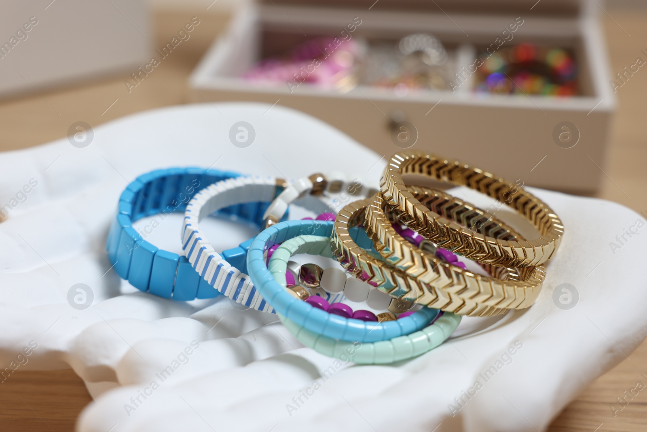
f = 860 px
| the mint green bracelet @ (379, 347) depth from viewpoint | 10.4 inches |
| line length the mint green bracelet @ (379, 347) to the light blue bracelet @ (305, 308) | 1.0 inches |
